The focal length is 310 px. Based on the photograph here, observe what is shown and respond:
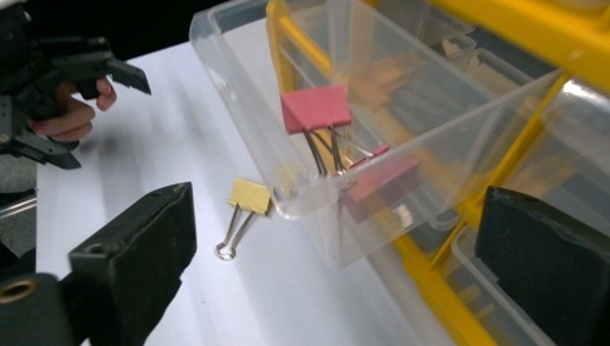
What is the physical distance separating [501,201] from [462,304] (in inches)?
7.00

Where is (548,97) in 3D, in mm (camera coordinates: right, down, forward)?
(83, -26, 105)

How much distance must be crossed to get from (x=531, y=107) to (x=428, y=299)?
7.07 inches

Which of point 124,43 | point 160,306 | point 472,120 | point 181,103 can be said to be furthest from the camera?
point 124,43

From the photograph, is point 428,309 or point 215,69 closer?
point 215,69

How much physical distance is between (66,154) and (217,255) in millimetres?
144

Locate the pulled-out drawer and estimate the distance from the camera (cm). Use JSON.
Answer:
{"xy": [238, 80], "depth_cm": 12.6}

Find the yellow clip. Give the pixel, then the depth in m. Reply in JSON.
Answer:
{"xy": [249, 196], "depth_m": 0.305}

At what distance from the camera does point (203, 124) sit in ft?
1.296

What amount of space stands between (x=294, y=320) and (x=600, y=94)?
0.232 metres

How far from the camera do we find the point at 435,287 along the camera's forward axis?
23.2 cm

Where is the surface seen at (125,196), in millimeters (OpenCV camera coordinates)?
(-193, 26, 338)

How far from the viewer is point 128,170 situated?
1.180ft

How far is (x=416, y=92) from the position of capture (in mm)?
144

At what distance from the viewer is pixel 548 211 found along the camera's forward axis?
0.072 m

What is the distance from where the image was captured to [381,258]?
273 millimetres

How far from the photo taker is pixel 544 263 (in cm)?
6.9

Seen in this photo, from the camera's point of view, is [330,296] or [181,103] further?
[181,103]

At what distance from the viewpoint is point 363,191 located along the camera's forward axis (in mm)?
99
